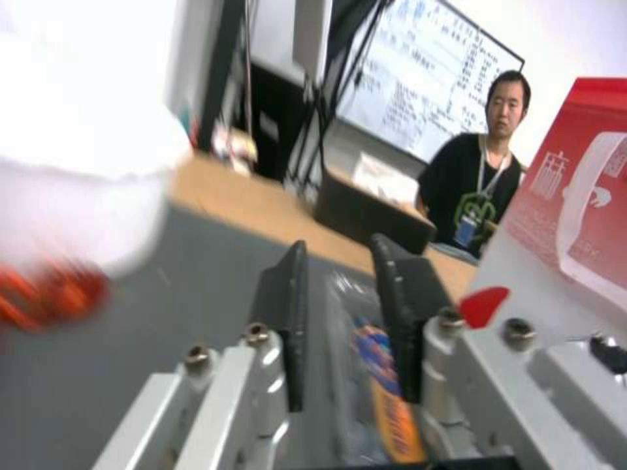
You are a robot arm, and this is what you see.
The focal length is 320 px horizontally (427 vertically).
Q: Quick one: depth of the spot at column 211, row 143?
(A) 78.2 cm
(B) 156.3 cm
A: A
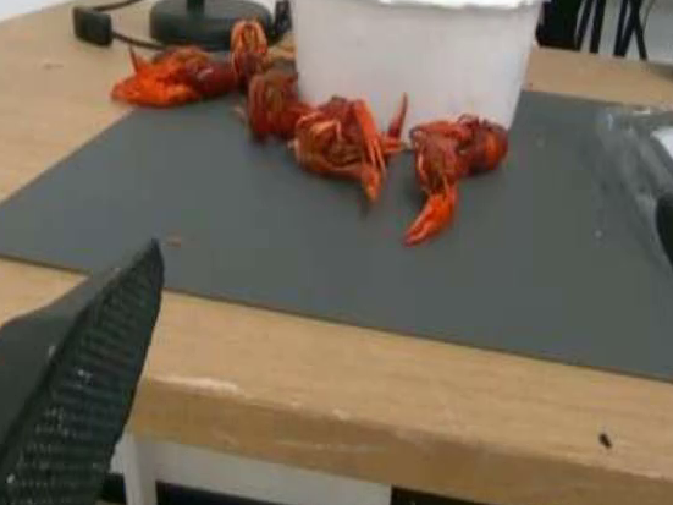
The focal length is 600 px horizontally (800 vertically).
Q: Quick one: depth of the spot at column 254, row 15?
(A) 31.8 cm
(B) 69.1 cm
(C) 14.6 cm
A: B
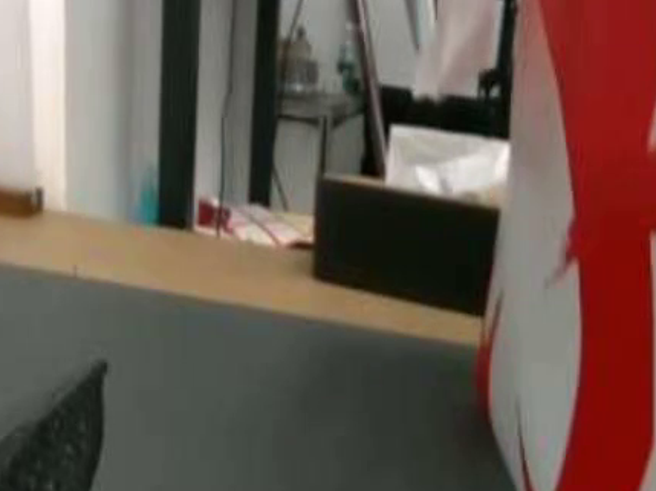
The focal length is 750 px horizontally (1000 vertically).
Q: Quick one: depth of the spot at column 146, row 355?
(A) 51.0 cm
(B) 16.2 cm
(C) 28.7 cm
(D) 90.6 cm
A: A
